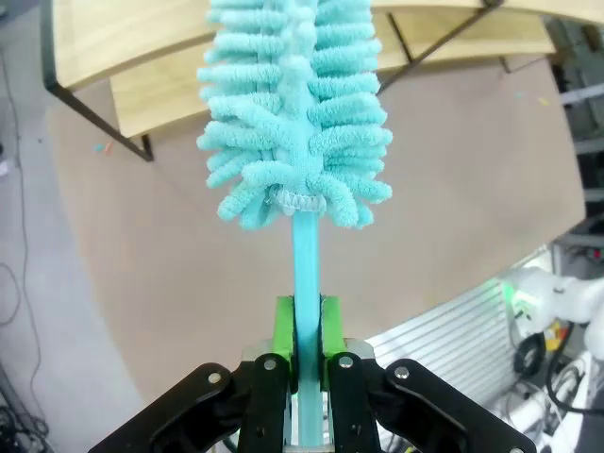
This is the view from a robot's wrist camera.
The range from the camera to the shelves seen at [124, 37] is 19.9 cm.
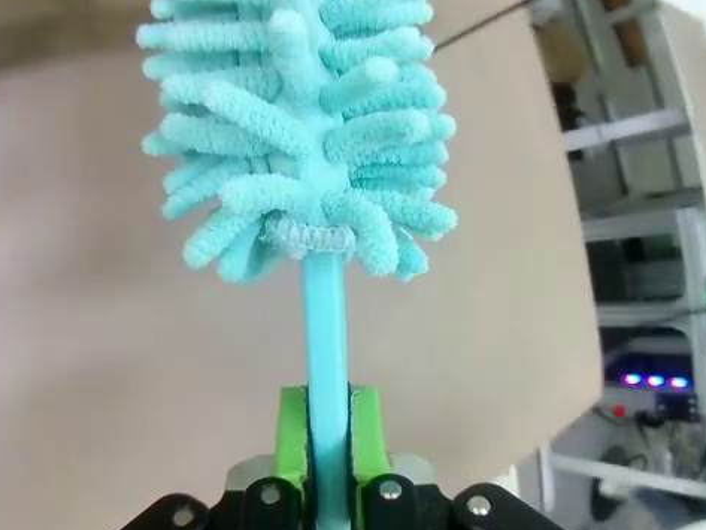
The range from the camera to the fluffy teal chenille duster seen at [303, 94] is 10.6 cm.
